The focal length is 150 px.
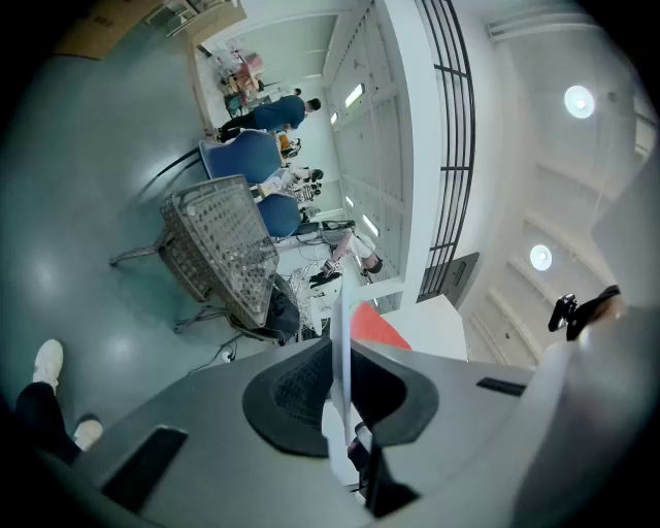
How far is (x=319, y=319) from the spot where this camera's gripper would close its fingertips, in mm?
1944

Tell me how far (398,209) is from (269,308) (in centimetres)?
297.0

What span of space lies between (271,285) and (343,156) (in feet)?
20.206

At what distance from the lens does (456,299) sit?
507.9 cm

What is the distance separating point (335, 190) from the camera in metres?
6.767

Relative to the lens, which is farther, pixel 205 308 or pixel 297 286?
pixel 297 286

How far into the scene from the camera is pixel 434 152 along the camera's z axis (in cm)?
158.8

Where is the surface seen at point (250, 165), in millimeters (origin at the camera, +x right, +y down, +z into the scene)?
(-675, -800, 1083)

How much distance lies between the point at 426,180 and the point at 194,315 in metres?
2.784

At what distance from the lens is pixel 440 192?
7.031 feet

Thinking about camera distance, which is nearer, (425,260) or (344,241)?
(344,241)

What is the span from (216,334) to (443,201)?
3513mm

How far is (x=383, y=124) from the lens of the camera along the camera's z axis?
7.741 ft

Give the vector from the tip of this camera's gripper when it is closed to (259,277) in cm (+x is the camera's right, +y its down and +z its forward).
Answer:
(-39.2, 3.2, 67.2)

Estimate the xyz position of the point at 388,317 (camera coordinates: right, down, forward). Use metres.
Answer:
(1.343, 1.314, 3.469)

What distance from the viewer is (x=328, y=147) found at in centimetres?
558.0

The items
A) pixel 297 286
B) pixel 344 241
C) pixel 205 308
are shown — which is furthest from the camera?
pixel 297 286

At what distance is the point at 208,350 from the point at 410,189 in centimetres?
287.2

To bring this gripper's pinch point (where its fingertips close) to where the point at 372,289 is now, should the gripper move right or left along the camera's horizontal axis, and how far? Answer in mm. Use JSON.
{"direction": "right", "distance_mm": 857}

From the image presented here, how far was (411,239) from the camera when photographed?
241.4 cm

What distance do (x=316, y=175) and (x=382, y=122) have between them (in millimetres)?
1778

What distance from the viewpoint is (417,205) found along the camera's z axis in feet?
6.749

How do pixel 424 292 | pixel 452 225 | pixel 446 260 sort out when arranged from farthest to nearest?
pixel 424 292, pixel 446 260, pixel 452 225

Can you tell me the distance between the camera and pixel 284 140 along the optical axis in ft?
14.526

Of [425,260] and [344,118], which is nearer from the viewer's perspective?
[425,260]

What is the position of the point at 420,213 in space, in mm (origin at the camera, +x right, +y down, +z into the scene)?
(1351, -734, 2140)

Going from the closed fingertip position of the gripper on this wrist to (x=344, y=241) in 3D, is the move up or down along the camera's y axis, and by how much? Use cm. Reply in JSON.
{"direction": "up", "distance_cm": 25.7}
